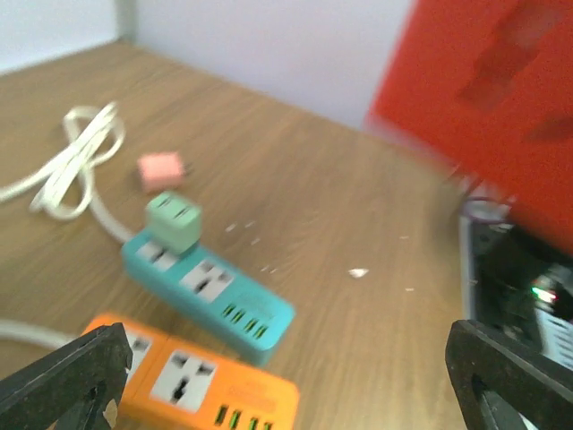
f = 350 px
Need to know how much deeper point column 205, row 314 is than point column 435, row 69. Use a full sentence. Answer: The depth of point column 205, row 314 exceeds that of point column 435, row 69 by 21.2 centimetres.
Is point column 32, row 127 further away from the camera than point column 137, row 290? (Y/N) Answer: Y
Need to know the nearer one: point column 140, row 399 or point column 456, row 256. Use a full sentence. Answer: Comparing how far point column 140, row 399 and point column 456, row 256 are from the camera, the nearer is point column 140, row 399.
